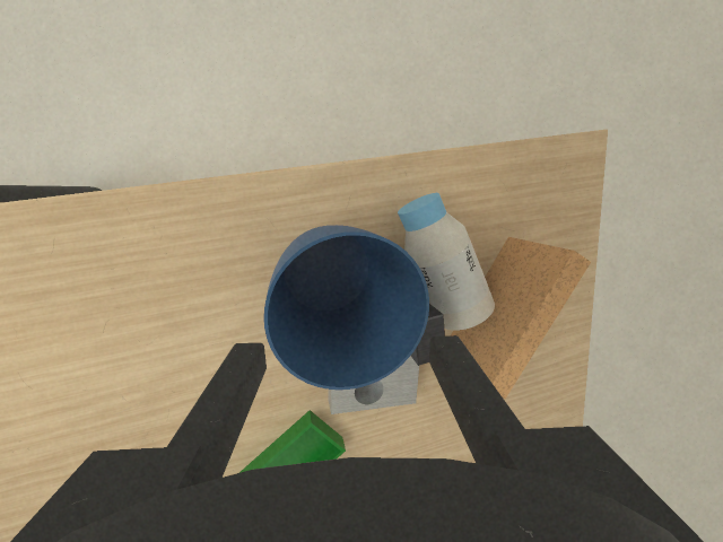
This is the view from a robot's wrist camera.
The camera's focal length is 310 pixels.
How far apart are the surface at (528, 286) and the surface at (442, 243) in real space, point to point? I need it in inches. 2.9
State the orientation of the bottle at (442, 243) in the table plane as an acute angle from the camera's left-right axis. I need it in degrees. 62
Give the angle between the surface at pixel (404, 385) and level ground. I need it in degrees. 0
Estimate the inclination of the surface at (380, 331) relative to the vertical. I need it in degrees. 4
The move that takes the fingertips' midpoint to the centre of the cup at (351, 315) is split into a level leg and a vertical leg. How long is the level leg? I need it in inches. 0.3
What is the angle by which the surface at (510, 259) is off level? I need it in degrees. 90
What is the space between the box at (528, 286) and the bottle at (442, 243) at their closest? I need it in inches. 0.2
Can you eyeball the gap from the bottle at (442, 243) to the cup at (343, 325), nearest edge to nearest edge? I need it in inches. 0.8
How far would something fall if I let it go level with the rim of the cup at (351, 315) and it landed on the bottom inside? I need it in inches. 3.3
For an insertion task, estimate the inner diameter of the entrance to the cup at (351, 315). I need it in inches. 2.9
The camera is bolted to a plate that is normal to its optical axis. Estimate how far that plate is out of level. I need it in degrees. 20
